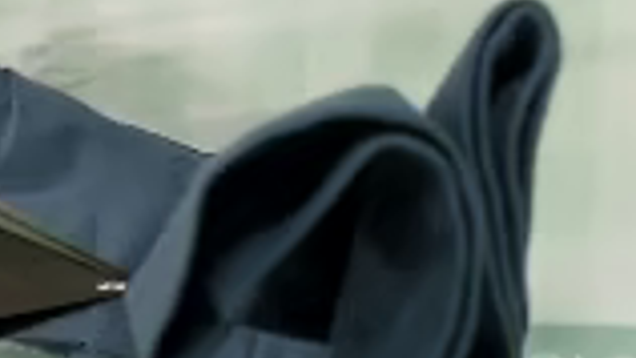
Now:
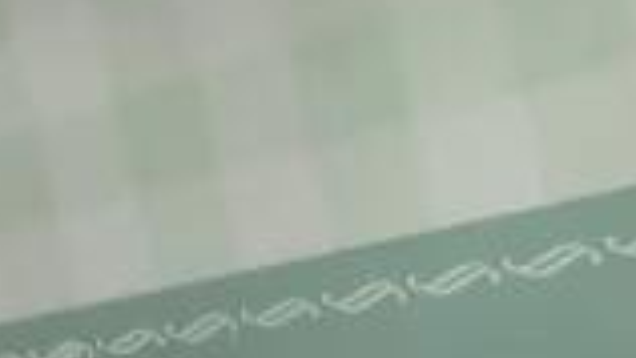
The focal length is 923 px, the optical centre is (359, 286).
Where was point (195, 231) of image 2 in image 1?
[552, 270]
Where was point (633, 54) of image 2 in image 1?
out of view
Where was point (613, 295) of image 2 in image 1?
out of view
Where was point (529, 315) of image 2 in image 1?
out of view
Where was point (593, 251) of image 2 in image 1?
out of view
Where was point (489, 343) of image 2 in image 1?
out of view
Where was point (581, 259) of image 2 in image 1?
out of view
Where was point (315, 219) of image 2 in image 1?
out of view
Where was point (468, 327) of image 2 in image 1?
out of view
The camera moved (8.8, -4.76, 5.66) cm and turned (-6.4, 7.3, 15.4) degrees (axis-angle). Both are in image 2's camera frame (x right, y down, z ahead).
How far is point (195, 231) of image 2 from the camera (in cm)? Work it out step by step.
In image 1: (552, 270)
Lens distortion: small
With the camera's turn undone = (552, 270) rotated by (6.4, -7.3, -15.4) degrees = (410, 134)
Shift in x = 410 - 195 = 215 px
Pixels from centre = 410 - 359 = 51 px
Depth = (focal length × move right - pixels from centre × move ahead) / shift = (923 × 8.8 - 51 × 5.66) / 215 = (8122.4 - 288.66) / 215 = 7833.74 / 215 = 36.4 cm
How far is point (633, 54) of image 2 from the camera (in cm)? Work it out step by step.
In image 1: out of view, so can't triangulate
Estimated depth ≈ 30.2 cm
